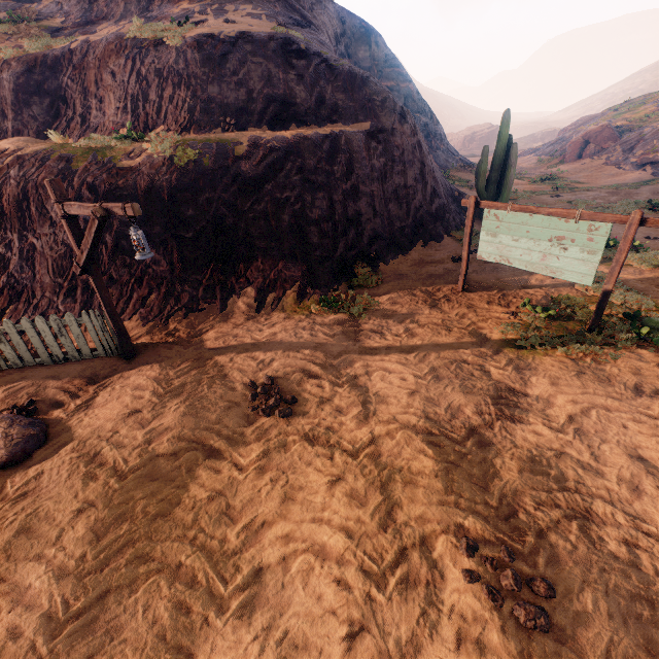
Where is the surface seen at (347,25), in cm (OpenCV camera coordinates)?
(136, -2293, 2483)

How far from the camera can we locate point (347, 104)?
12031 millimetres

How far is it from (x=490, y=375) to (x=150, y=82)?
515 inches

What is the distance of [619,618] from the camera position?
2.69 meters

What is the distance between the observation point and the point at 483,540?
3258mm

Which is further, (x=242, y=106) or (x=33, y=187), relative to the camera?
(x=242, y=106)

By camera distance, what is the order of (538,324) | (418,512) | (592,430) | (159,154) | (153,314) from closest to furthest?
(418,512) < (592,430) < (538,324) < (153,314) < (159,154)

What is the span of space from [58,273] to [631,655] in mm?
10493

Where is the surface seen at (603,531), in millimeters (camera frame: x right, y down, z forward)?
(2733, 2015, 3281)

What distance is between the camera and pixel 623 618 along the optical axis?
8.89ft

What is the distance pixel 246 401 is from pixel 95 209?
3.33 meters

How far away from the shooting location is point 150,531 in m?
3.50

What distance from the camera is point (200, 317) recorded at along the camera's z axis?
7.26 m

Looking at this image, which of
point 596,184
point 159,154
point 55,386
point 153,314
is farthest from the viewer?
point 596,184

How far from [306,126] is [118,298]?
26.5 ft

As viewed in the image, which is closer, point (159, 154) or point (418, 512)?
point (418, 512)

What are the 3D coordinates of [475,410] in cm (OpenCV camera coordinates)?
(212, 118, 480)

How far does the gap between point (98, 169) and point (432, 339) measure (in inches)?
346

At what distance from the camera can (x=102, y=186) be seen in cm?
775

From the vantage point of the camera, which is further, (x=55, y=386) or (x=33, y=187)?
(x=33, y=187)

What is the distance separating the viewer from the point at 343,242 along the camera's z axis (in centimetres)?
934

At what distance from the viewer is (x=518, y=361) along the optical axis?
576cm

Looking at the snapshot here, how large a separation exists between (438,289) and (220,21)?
1490 cm
